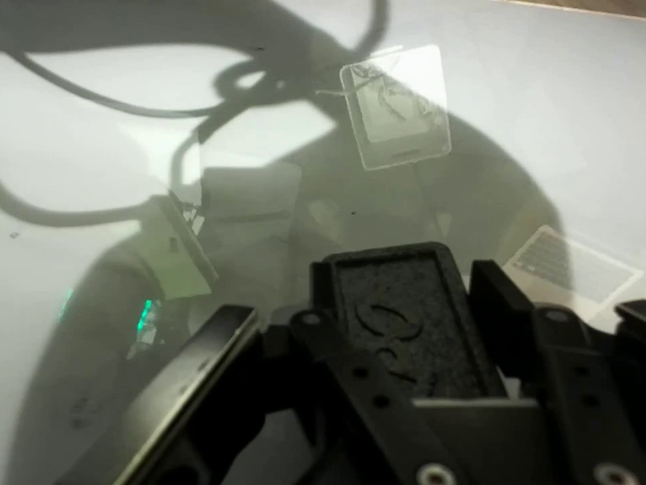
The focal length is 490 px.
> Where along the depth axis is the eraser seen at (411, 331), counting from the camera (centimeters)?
approx. 16 centimeters
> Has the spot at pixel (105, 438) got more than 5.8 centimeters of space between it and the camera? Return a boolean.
true
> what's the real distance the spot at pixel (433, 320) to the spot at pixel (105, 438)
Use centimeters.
approx. 10 centimeters
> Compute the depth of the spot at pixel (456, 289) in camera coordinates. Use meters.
approx. 0.16 meters
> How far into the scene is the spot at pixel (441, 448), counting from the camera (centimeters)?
approx. 7 centimeters
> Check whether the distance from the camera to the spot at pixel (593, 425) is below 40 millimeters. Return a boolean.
false
